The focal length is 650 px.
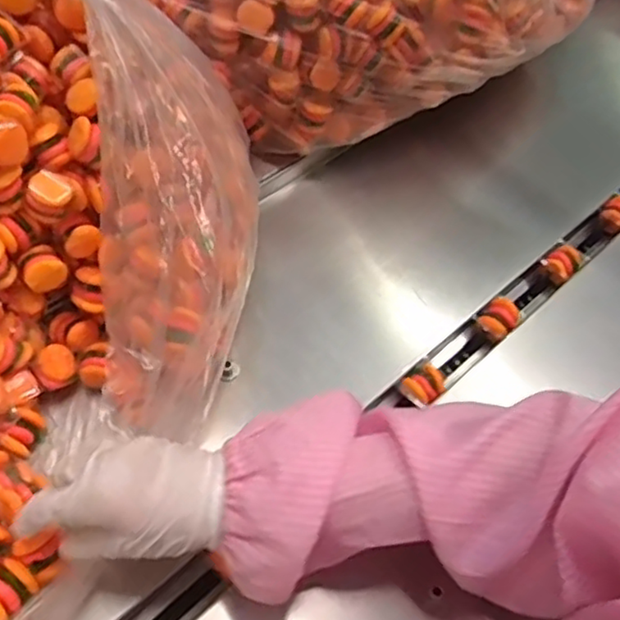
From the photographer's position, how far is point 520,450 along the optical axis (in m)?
0.382

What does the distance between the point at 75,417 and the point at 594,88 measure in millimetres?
1291

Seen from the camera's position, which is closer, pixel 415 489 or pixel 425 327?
pixel 415 489

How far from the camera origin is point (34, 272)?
1.567 feet

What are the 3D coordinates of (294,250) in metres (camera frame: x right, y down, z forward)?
(-0.037, -0.138, 1.505)

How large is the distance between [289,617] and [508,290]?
0.395 metres

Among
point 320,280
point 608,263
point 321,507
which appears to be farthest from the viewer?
point 320,280

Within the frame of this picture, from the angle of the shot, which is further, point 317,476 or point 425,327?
point 425,327

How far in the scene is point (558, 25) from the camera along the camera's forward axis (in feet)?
2.298

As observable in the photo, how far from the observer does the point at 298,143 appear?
632 mm

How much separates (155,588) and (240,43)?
1.453 feet

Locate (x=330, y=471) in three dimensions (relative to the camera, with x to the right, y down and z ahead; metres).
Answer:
(0.012, 0.095, 0.380)

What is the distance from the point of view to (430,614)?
45.0 cm

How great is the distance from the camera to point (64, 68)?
491 millimetres

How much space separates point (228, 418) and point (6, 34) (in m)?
1.173

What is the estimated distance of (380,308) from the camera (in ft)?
5.123

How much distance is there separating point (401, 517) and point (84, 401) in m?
0.271

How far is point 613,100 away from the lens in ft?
4.511

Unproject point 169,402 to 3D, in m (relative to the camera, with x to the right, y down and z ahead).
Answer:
(-0.106, 0.069, 0.486)

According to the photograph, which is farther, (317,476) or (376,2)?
(376,2)

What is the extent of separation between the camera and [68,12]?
1.561ft

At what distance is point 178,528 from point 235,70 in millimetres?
400

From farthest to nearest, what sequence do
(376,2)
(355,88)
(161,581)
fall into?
(355,88)
(376,2)
(161,581)
